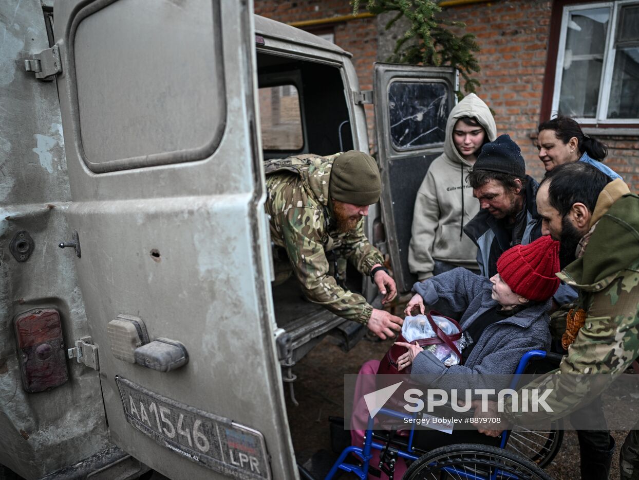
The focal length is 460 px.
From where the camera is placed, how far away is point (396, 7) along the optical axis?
11.6 ft

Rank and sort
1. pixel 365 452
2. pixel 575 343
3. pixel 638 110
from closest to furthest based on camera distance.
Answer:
pixel 575 343 → pixel 365 452 → pixel 638 110

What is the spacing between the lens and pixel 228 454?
1.38 meters

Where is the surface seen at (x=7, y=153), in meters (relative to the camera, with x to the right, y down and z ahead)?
(-1.10, -0.31, 1.61)

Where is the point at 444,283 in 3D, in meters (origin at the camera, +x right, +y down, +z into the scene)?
(0.63, 0.22, 2.32)

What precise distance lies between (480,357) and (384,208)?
138 centimetres

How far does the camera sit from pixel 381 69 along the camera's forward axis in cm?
303

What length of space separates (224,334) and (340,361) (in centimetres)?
286

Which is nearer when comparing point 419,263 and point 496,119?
point 419,263

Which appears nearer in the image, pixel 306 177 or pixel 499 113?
pixel 306 177

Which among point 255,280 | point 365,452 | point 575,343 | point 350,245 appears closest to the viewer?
point 255,280

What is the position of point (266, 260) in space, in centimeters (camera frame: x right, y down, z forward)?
(-14, 5, 122)

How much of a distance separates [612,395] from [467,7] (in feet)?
16.9

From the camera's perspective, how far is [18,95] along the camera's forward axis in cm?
161

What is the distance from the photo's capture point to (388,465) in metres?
2.01

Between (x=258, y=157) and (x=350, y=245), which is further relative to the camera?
(x=350, y=245)

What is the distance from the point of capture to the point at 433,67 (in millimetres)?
3500

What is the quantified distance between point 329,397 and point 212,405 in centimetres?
221

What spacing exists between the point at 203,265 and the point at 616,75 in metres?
6.46

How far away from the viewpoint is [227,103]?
1201mm

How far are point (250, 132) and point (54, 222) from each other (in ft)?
3.28

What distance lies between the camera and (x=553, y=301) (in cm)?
204

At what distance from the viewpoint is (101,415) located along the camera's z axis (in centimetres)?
186
